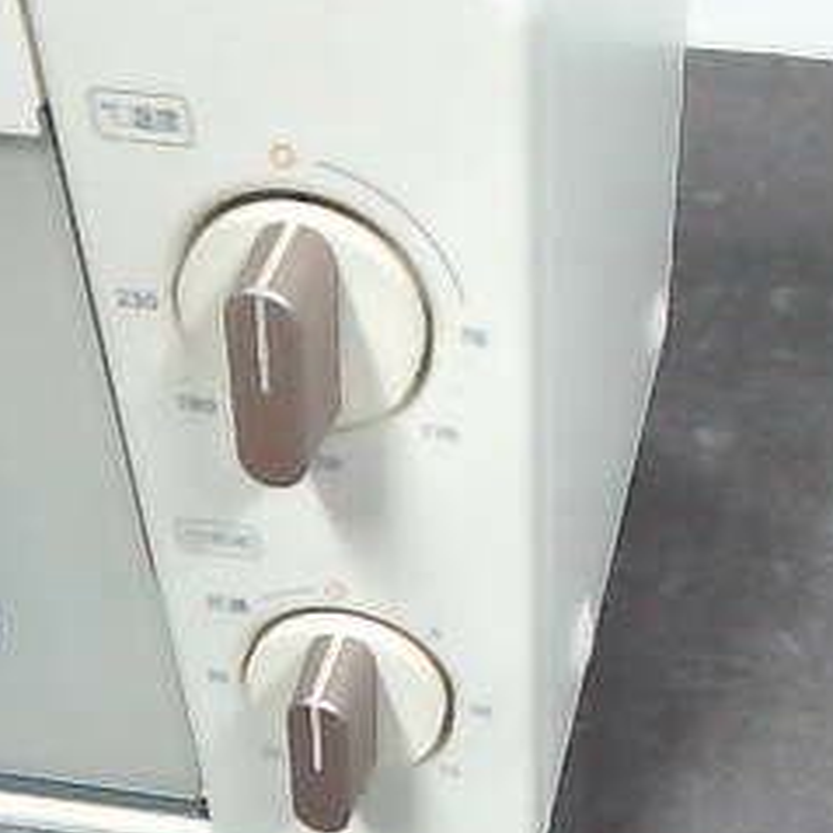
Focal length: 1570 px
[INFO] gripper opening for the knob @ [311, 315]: 2.8 centimeters
